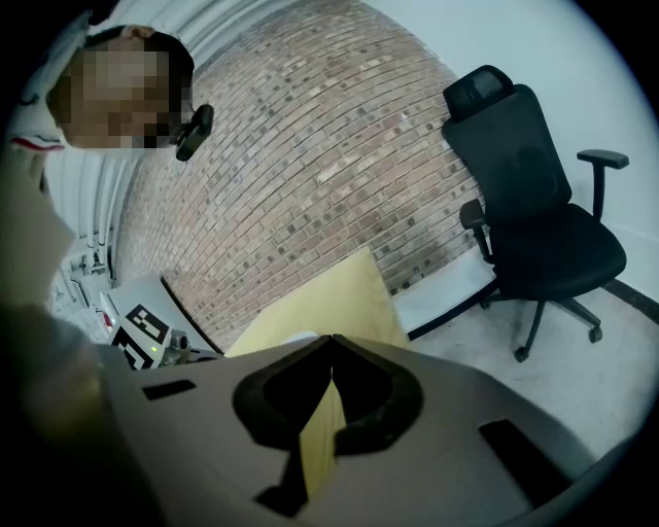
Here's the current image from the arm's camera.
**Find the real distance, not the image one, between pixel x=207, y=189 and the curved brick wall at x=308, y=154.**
About 66.6 cm.

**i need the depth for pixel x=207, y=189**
Its depth is about 76.7 cm.

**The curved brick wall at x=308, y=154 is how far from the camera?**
About 67.4 cm from the camera.

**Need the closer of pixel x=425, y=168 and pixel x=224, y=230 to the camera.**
Should be pixel x=425, y=168.

